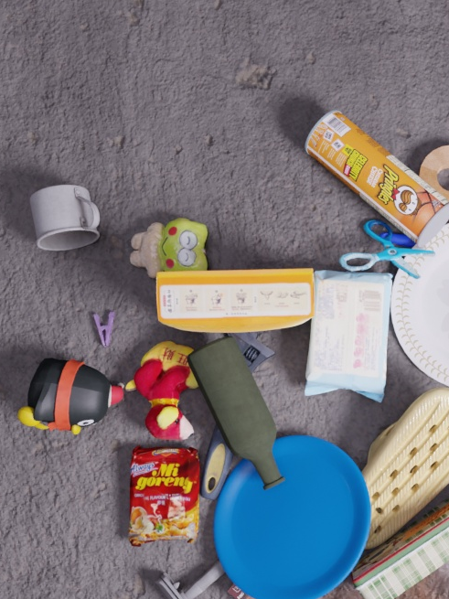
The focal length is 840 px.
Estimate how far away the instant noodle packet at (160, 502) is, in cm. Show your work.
Edge pixels: (164, 447), (164, 540)
Real size across the view ≈ 12.6 cm
Size in pixels = 540 − 447 = 93 px
Distance from the camera = focal length × real size / size in pixels = 840 × 12.6 / 93 = 113.8 cm
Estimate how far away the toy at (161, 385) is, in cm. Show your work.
Edge pixels: (165, 341), (165, 440)
Real size across the view ≈ 13.6 cm
Size in pixels = 440 − 341 = 99 px
Distance from the camera = focal length × real size / size in pixels = 840 × 13.6 / 99 = 115.4 cm
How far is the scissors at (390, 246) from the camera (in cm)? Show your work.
Edge pixels: (370, 219), (430, 254)
Real size across the view ≈ 9.7 cm
Size in pixels = √((430 − 370)² + (254 − 219)²) = 69 px
Distance from the camera = focal length × real size / size in pixels = 840 × 9.7 / 69 = 118.1 cm
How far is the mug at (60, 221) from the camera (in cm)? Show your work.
Edge pixels: (32, 217), (99, 217)
Real size across the view ≈ 9.3 cm
Size in pixels = 99 − 32 = 67 px
Distance from the camera = focal length × real size / size in pixels = 840 × 9.3 / 67 = 116.6 cm
